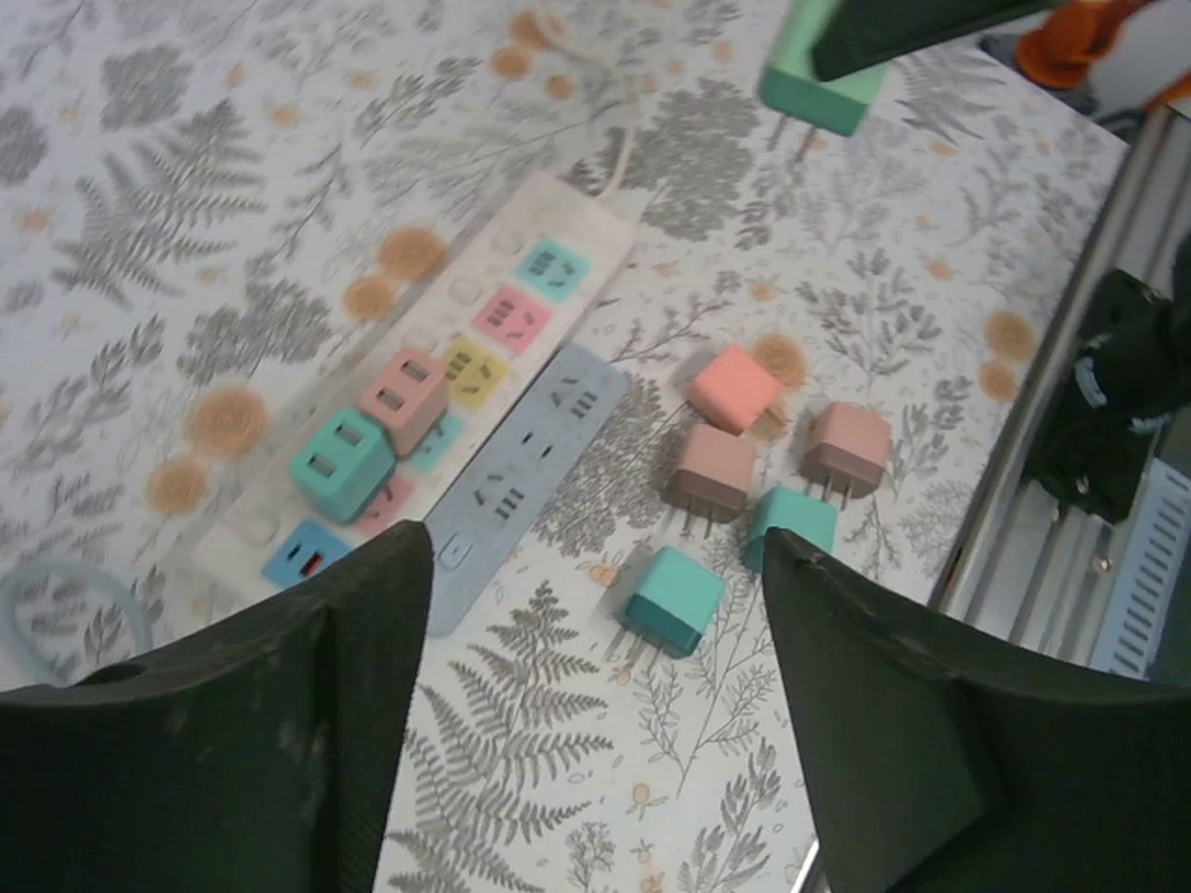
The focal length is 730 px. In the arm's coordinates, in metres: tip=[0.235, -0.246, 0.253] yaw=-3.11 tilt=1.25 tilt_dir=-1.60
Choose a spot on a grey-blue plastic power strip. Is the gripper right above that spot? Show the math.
Grey-blue plastic power strip: pixel (507, 484)
Where the gripper would land: (513, 656)
Error right in the image ≈ -0.009 m
Error up in the image ≈ 0.083 m
Image right, in the arm's axes = (cos(yaw), sin(yaw)) = (cos(-3.11), sin(-3.11)) = (-1.000, -0.032)
Image up, in the arm's axes = (-sin(yaw), cos(yaw)) = (0.032, -1.000)
Move = error right × image right + error up × image up = -0.009 × (-1.000, -0.032) + 0.083 × (0.032, -1.000) = (0.012, -0.083) m
New position = tip + move = (0.235, -0.246) + (0.012, -0.083) = (0.247, -0.329) m
Distance to move = √(0.012² + (-0.083)²) = 0.084 m
Lined up (within 0.02 m)? 0.084 ≥ 0.02, so no
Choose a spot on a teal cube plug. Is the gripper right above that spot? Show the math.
Teal cube plug: pixel (672, 605)
Where the gripper would land: (513, 656)
Error right in the image ≈ 0.078 m
Error up in the image ≈ 0.025 m
Image right, in the arm's axes = (cos(yaw), sin(yaw)) = (cos(-3.11), sin(-3.11)) = (-1.000, -0.032)
Image up, in the arm's axes = (-sin(yaw), cos(yaw)) = (0.032, -1.000)
Move = error right × image right + error up × image up = 0.078 × (-1.000, -0.032) + 0.025 × (0.032, -1.000) = (-0.077, -0.027) m
New position = tip + move = (0.235, -0.246) + (-0.077, -0.027) = (0.158, -0.273) m
Distance to move = √((-0.077)² + (-0.027)²) = 0.082 m
Lined up (within 0.02 m)? 0.082 ≥ 0.02, so no
